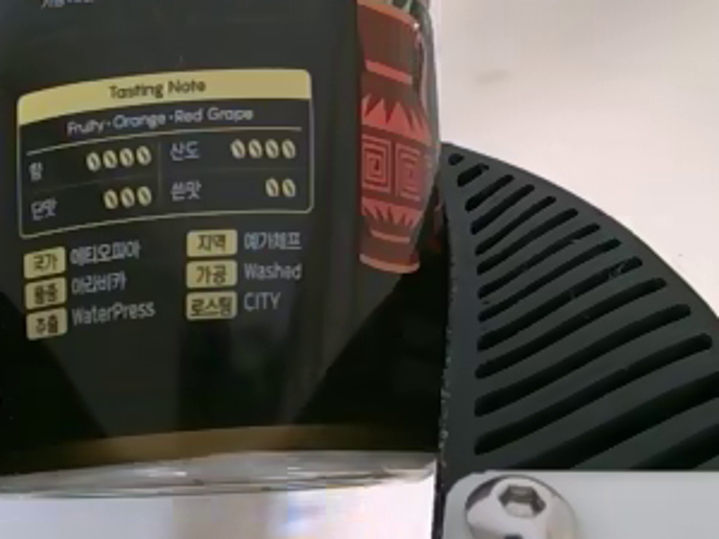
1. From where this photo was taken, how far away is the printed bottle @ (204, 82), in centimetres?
9.5
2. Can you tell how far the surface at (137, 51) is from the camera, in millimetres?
95
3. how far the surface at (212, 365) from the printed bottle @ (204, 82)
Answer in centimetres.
2.9
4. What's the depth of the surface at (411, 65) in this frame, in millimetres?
105
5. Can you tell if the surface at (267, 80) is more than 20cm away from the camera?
No
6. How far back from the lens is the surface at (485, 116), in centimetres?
50.2
